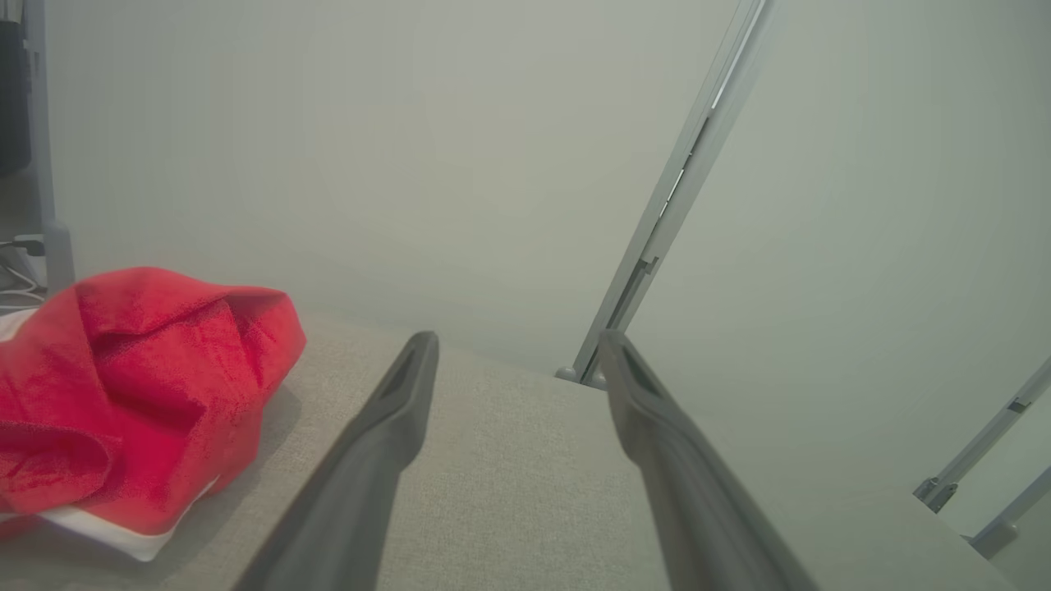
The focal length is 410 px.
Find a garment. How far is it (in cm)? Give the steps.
Location: (148, 362)
Opposite edges: (89, 535), (175, 273)
Apparent size = sqrt((175 - 89)**2 + (535 - 273)**2) = 276 px
True size ~ 12.6 cm
Distance from the camera = focal length * true size / apparent size = 410 * 12.6 / 276 = 18.7 cm
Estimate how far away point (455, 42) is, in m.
0.576
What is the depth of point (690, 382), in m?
0.827
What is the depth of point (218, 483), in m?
0.215
